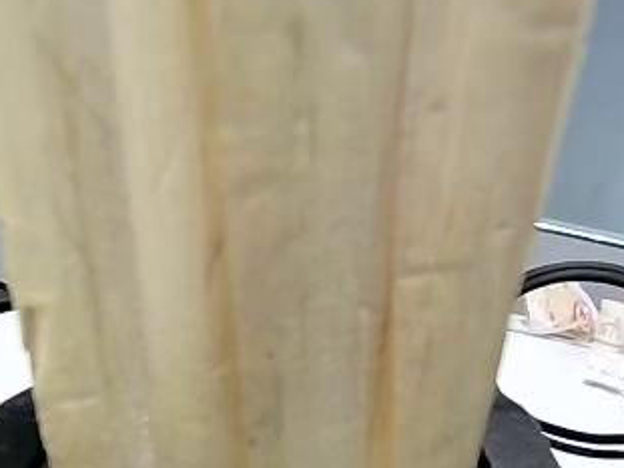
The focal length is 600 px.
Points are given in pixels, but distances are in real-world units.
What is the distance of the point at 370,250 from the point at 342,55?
0.02 m

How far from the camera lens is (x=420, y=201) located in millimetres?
53

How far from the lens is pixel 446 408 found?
0.06 m

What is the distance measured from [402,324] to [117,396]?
1.06 inches

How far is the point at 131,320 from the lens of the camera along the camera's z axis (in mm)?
52

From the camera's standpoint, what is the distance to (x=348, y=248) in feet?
0.17

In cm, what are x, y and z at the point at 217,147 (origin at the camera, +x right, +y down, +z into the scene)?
(-0.8, -0.7, 4.9)

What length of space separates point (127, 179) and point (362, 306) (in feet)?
0.07

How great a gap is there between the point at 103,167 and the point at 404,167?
2.5cm

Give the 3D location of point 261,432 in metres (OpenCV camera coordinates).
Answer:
(-0.005, 0.019, 0.055)

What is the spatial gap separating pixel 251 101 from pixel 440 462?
0.04 meters

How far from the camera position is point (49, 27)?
0.05 meters

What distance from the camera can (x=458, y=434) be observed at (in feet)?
0.19

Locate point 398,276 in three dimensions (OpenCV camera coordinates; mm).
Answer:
(8, 4, 54)

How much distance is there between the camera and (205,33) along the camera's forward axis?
0.05 metres

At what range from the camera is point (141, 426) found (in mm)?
54

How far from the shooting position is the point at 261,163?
50 mm

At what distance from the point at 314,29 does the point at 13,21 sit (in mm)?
22
